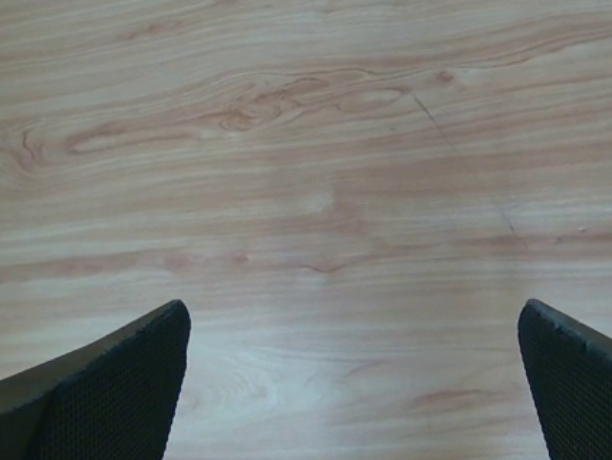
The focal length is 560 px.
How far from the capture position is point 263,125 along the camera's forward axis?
1.296 ft

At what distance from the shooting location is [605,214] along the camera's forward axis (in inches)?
12.50

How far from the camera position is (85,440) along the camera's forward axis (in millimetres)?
97

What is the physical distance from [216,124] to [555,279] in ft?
0.828

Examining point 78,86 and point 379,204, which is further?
point 78,86

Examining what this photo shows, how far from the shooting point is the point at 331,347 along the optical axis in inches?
14.12

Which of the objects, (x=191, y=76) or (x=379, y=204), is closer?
(x=379, y=204)

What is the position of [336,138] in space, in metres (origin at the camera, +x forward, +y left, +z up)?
(0.377, -0.022, 0.061)

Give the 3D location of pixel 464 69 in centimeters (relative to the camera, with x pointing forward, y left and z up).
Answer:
(35.6, -10.4, 10.5)

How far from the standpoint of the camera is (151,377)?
126 millimetres

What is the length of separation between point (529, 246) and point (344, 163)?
0.430 feet

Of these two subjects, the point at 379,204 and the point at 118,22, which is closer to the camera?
the point at 379,204

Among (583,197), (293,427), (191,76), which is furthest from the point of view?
(191,76)

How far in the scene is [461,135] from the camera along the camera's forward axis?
0.351 meters

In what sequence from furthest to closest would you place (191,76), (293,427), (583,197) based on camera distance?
1. (191,76)
2. (293,427)
3. (583,197)

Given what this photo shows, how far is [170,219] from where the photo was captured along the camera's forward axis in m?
0.407

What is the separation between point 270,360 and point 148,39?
0.846 feet

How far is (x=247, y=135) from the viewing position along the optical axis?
0.398 meters

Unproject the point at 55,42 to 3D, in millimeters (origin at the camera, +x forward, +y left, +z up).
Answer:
(462, 198, 149)

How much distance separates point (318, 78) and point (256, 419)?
23.3cm

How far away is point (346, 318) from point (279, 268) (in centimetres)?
5.7

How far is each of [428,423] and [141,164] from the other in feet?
0.888

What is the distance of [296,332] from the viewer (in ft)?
1.204
